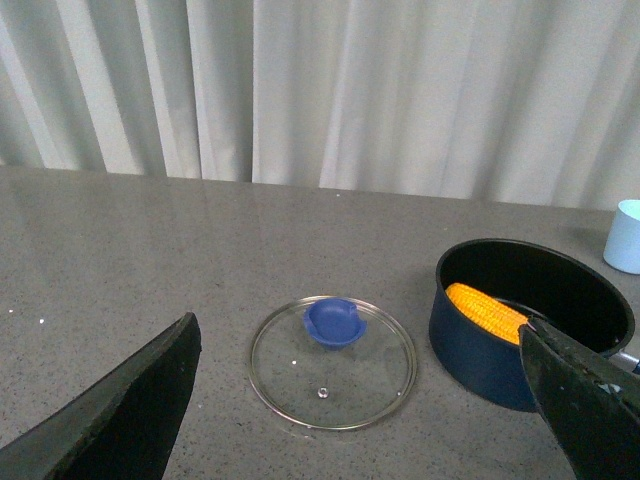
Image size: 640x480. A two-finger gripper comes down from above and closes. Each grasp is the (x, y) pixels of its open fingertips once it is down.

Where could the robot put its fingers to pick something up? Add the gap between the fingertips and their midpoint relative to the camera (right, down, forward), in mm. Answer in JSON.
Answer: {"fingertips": [[292, 339], [374, 343]], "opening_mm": 79, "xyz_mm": [14, 92, 384]}

